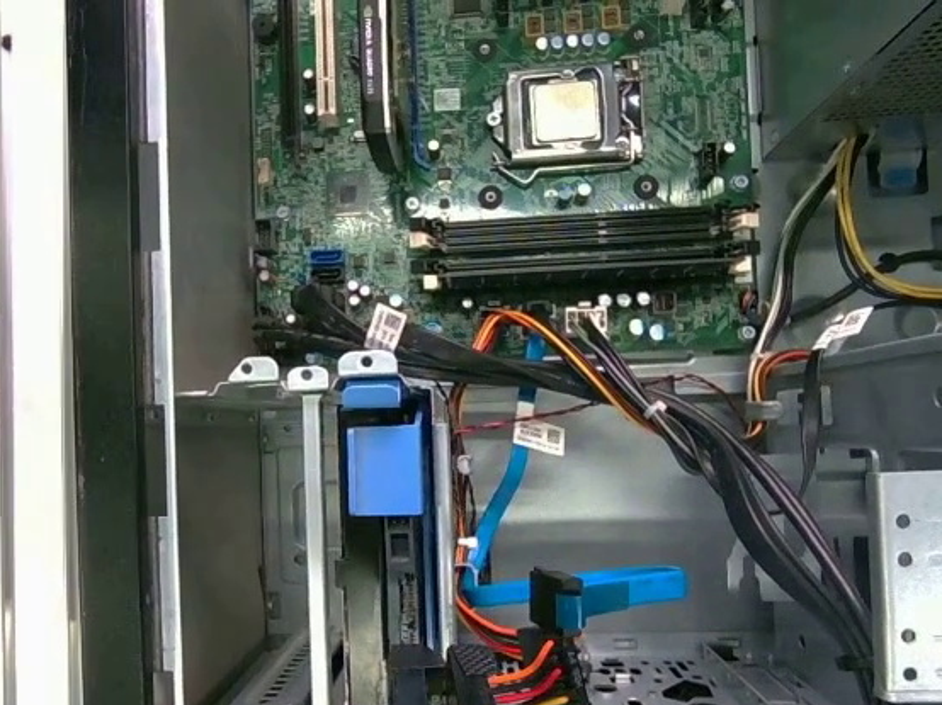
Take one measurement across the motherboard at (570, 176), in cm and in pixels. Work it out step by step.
Real span ~ 24.8 cm
Edge pixels: (255, 176), (754, 176)
Apparent span = 754 - 255 = 499 px
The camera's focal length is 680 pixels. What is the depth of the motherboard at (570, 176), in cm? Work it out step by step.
Distance from the camera = focal length * real span / apparent span = 680 * 24.8 / 499 = 33.8 cm
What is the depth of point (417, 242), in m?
0.323
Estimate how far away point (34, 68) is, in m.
0.389
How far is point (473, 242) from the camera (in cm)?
32.9
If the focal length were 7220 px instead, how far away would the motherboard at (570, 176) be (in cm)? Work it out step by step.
Distance from the camera = focal length * real span / apparent span = 7220 * 24.8 / 499 = 358.8 cm
